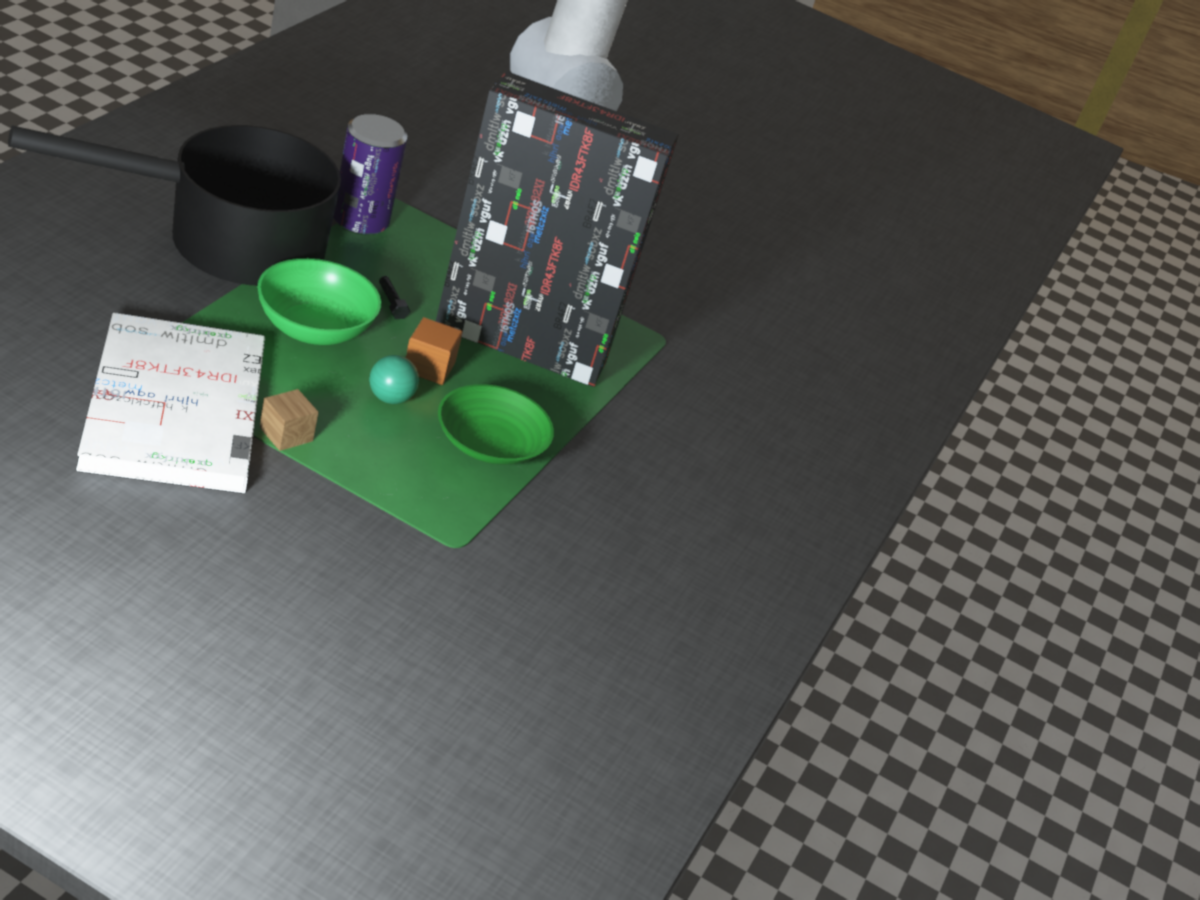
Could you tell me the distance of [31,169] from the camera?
5.953ft

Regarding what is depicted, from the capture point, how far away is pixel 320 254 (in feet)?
5.868

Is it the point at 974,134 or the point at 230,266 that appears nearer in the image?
the point at 230,266

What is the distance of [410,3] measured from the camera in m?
2.367

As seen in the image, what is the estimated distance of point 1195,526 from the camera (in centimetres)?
351.6

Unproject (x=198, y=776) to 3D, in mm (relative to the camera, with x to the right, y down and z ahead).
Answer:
(-305, 248, 1257)

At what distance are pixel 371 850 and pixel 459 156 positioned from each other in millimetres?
1061

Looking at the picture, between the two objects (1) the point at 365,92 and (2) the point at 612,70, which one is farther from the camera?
(1) the point at 365,92

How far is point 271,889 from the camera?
1.198 meters

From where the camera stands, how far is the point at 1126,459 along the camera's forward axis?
11.971 feet

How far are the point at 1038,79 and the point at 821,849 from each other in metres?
2.971

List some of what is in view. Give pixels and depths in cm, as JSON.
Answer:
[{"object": "book", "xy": [173, 404], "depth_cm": 154.4}, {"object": "box", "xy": [552, 226], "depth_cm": 166.7}]

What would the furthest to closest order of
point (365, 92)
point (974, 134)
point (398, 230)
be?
point (974, 134), point (365, 92), point (398, 230)

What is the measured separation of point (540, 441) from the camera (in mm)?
1646

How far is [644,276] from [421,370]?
0.379 m

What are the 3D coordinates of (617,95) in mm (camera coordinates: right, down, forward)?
(21, -423, 1978)

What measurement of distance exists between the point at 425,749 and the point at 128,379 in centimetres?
48.5

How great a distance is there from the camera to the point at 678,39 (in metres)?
2.504
